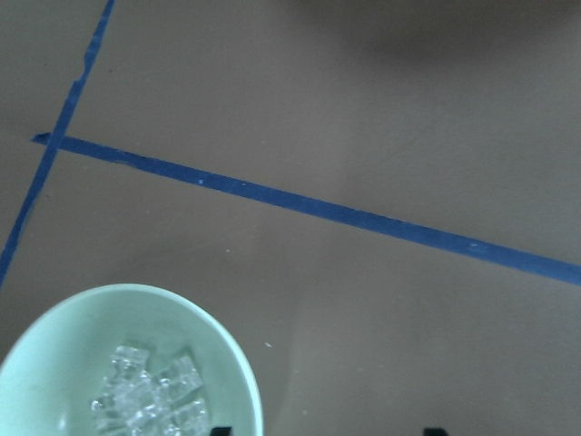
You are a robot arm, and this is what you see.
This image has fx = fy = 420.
point (25, 291) range from camera ... 26.7cm.
point (320, 247) to point (536, 145) straight line ... 13.3cm.
lens-to-point (536, 145) distance ... 23.4cm.
straight-line distance point (243, 249) to point (269, 320) ... 4.4cm.
